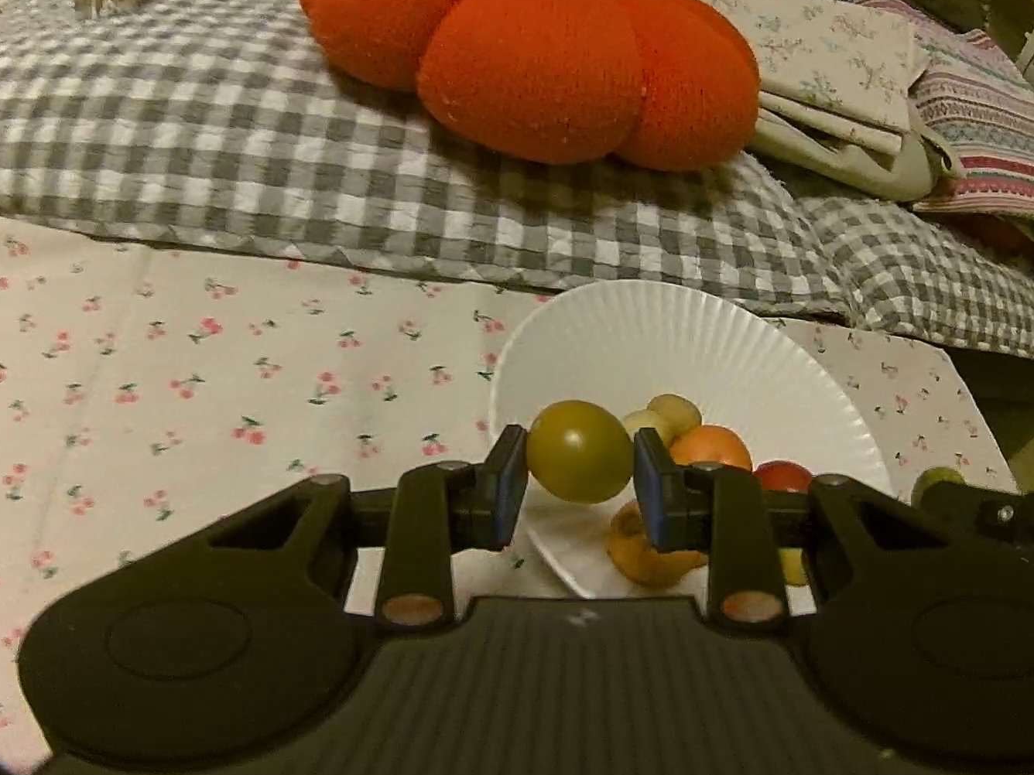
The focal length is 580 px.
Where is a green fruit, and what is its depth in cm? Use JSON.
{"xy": [578, 452], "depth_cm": 14.9}
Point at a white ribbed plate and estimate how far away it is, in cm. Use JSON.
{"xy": [617, 344], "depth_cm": 29.8}
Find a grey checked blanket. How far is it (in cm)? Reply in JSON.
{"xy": [195, 117], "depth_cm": 26.7}
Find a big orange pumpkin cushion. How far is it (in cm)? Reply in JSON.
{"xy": [552, 65], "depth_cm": 28.9}
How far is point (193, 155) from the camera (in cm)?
26.2
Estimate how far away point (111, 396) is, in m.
0.20
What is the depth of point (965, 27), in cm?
85.1
